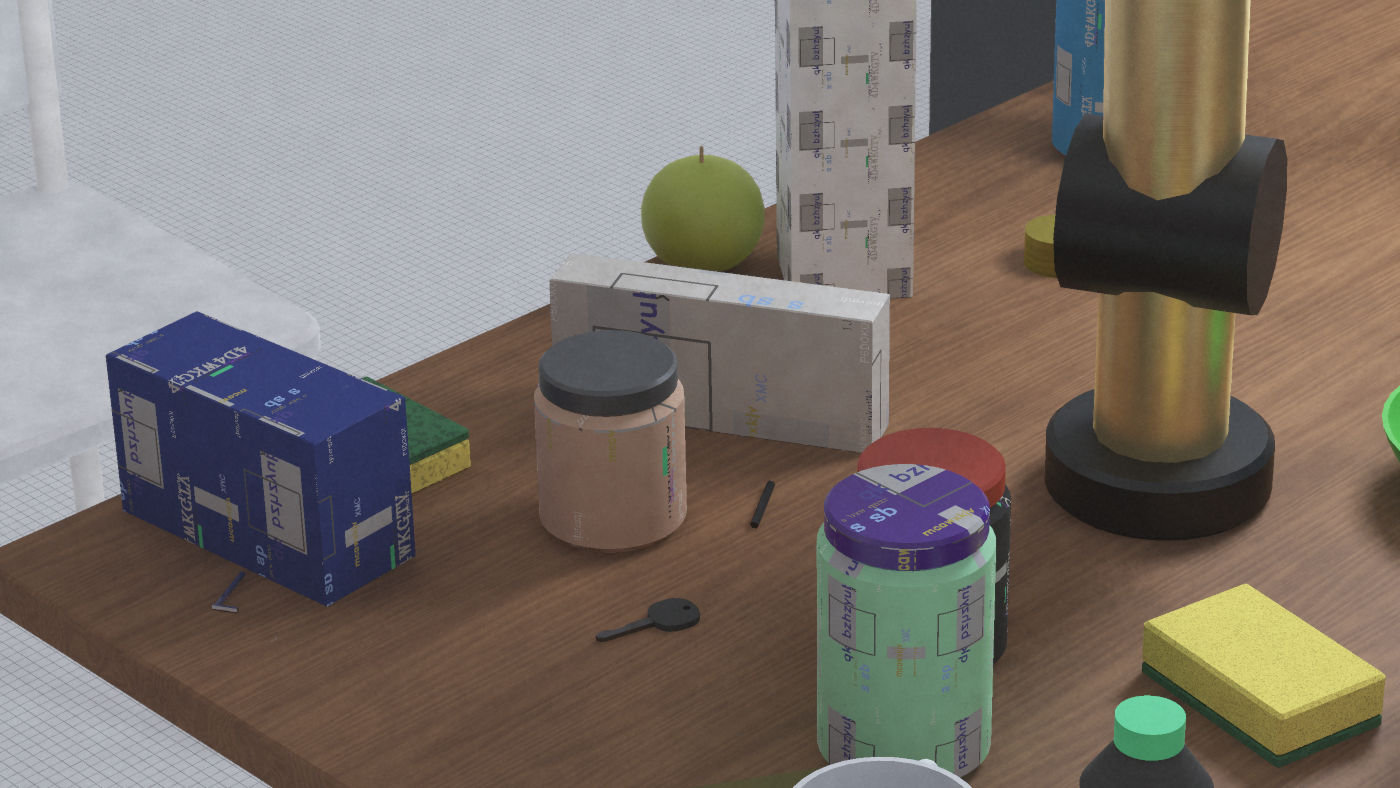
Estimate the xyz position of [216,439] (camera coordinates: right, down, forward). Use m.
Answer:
(-0.250, 0.023, 1.789)

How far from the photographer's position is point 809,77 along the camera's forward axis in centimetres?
200.5

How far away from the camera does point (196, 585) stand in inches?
70.98

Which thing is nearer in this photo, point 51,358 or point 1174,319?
point 1174,319

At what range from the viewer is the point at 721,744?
1.665 meters

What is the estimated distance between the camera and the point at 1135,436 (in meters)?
1.826

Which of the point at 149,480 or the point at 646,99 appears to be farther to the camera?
the point at 646,99

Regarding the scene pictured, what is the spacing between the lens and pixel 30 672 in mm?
3265

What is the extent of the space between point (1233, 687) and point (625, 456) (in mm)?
342

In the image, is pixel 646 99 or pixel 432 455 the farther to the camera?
pixel 646 99

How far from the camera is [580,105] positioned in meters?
4.419

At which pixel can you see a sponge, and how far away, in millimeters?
(1263, 674), 1656 millimeters

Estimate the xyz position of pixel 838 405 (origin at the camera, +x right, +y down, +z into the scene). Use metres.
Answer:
(0.076, 0.006, 1.904)

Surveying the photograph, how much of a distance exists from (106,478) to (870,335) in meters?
1.857

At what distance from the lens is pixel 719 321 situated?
190.3cm

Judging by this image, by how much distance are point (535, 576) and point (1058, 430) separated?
294 millimetres

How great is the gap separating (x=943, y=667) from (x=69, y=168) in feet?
9.376

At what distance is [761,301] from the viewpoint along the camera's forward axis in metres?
1.896

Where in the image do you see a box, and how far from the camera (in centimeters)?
(263, 456), 176.7 centimeters
